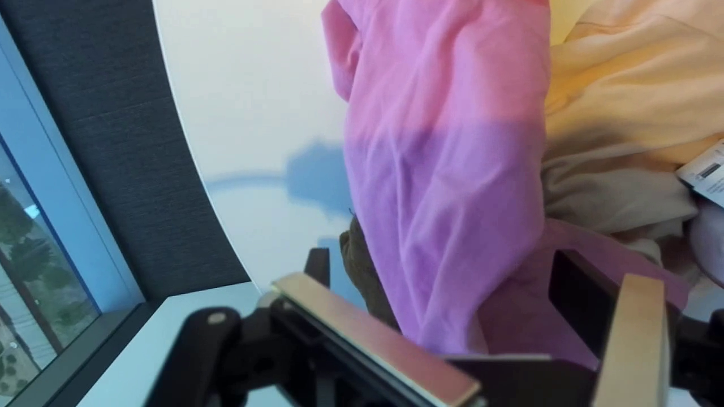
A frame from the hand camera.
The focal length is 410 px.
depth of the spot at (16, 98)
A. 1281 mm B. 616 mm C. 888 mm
A.
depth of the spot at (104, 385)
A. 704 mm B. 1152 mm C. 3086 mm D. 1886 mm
B.
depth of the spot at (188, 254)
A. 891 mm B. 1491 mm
B.
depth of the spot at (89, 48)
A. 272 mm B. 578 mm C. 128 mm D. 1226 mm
D.
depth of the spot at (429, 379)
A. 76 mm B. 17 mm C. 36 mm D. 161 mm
A.
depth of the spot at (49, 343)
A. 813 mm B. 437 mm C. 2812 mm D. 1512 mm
D.
